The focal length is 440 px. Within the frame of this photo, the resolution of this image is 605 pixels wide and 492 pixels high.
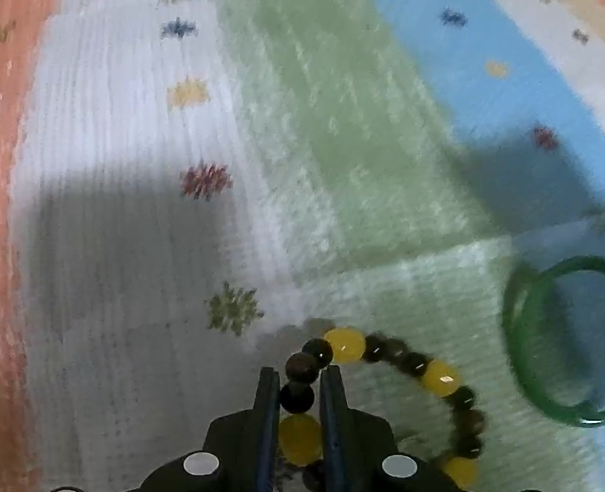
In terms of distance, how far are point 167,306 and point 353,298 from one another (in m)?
0.071

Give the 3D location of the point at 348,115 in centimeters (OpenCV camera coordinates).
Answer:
(2.3, -6.6, 21.6)

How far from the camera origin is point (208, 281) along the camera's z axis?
0.542 ft

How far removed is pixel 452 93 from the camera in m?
0.234

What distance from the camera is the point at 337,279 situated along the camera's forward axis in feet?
0.560

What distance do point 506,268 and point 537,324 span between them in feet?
0.094

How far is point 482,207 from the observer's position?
0.197m

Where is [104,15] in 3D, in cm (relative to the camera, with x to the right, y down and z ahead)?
(-13.0, -15.6, 24.5)

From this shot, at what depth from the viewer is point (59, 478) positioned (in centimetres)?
12.2

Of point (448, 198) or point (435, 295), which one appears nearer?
point (435, 295)

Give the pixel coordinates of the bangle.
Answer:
(556, 397)

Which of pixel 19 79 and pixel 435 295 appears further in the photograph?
pixel 19 79

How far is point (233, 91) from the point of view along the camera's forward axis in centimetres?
21.6

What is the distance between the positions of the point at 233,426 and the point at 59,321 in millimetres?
99

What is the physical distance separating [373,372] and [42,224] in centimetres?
15.1

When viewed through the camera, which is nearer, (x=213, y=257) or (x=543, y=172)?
(x=213, y=257)

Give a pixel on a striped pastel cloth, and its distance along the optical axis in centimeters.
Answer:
(118, 145), 19.2 centimeters

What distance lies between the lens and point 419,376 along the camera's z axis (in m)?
0.153

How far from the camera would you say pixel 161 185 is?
0.183m
